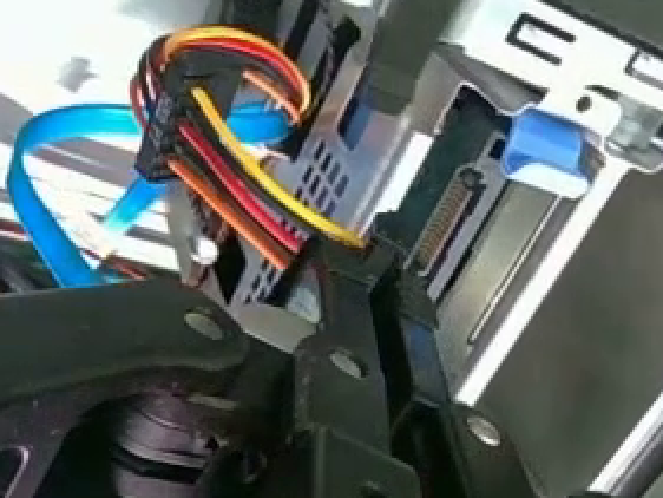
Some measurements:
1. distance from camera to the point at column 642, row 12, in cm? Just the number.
15.8
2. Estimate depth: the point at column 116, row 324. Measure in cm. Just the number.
10.1
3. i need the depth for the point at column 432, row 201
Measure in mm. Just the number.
196
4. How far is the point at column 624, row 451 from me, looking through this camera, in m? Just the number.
0.221
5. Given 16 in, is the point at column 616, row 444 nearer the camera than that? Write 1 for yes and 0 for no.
1
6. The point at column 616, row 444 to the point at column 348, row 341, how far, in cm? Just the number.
12.1
